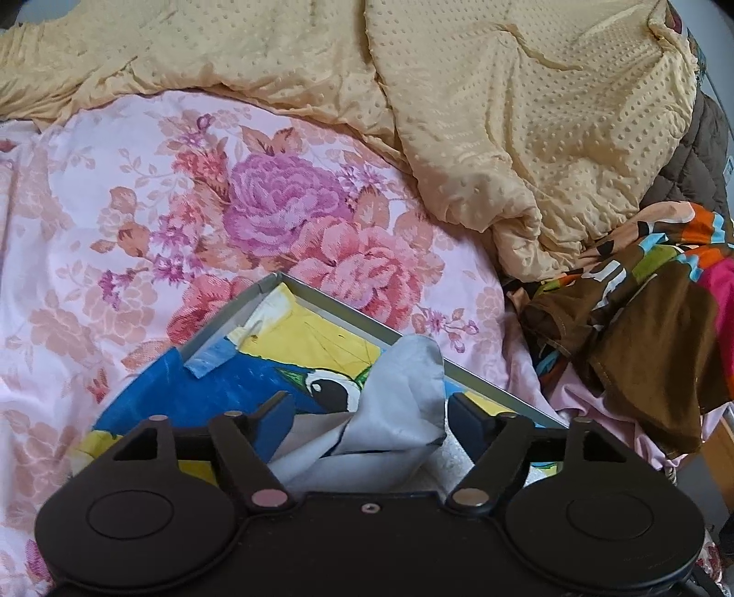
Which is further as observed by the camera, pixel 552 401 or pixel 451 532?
pixel 552 401

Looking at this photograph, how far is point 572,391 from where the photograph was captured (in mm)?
347

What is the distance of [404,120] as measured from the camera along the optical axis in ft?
1.248

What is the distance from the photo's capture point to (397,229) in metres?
0.383

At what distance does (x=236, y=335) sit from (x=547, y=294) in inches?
14.07

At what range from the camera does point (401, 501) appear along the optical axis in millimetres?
60

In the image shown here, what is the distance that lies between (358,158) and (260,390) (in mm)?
291

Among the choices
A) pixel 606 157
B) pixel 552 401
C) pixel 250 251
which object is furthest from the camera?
pixel 606 157

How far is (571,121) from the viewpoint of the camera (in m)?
0.440

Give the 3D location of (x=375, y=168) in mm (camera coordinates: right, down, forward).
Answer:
(5, -180, 393)

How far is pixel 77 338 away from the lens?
17.4 cm

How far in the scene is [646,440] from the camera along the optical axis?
28.5cm

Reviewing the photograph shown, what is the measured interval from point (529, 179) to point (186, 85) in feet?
1.712

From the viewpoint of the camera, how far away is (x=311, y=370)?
27.9cm

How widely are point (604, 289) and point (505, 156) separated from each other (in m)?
0.262

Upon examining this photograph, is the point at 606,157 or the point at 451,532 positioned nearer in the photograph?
the point at 451,532

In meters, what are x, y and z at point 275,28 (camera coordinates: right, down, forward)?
(-0.134, -0.399, 0.336)

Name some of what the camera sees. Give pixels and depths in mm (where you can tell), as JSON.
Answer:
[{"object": "dotted yellow quilt", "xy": [505, 115], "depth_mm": 532}, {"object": "crumpled grey cloth", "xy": [403, 390]}]
